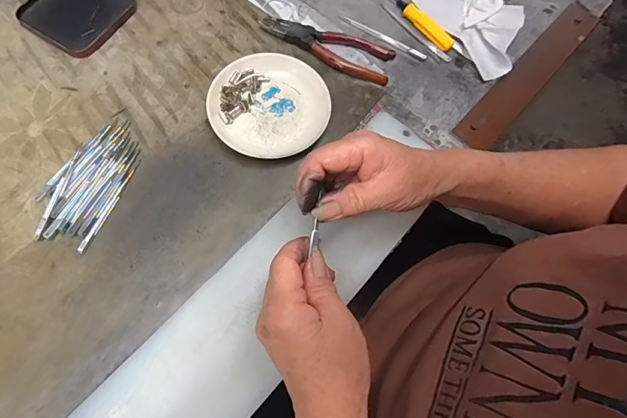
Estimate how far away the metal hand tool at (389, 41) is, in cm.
45.2
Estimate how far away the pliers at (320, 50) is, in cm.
43.7
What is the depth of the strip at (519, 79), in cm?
43.4
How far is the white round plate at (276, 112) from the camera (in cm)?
40.2
